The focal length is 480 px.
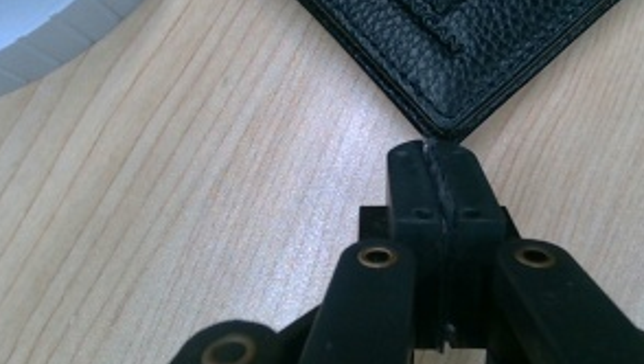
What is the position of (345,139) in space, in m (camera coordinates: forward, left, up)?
(0.123, -0.006, 0.011)

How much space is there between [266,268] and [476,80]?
68 millimetres

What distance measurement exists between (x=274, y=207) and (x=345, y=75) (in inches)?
1.53

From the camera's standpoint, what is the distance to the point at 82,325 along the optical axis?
126mm

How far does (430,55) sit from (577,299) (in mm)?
65

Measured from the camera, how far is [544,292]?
62mm

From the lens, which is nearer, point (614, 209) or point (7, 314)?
point (614, 209)

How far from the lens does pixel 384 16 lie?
0.11 meters

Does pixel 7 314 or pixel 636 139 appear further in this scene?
pixel 7 314

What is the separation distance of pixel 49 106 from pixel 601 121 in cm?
14.8

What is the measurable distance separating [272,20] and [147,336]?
87 millimetres

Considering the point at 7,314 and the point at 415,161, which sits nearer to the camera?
the point at 415,161

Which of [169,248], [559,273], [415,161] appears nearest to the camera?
[559,273]

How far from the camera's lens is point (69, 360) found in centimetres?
12.5

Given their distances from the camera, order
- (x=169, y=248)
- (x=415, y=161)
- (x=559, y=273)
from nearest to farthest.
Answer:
(x=559, y=273)
(x=415, y=161)
(x=169, y=248)

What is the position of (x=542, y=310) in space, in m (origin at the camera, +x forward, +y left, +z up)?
(0.058, -0.028, -0.016)

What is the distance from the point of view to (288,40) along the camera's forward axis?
130mm

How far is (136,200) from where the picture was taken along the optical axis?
129mm

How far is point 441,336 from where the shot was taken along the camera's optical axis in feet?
0.27

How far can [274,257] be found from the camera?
12.0 cm

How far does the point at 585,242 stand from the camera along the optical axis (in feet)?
0.35

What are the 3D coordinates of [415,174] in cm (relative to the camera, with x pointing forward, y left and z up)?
(8.7, -1.7, 0.1)
